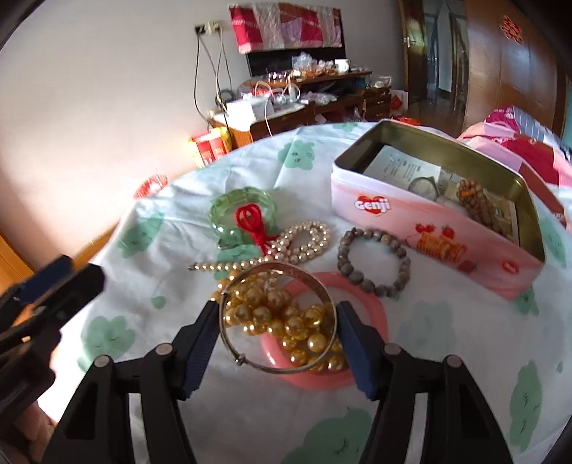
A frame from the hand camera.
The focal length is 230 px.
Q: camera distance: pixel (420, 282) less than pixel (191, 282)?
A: Yes
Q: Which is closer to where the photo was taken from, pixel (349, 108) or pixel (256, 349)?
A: Pixel (256, 349)
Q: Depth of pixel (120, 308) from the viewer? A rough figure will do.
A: 14 cm
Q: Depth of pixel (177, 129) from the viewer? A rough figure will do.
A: 118 cm
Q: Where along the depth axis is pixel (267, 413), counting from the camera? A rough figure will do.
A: 9 cm
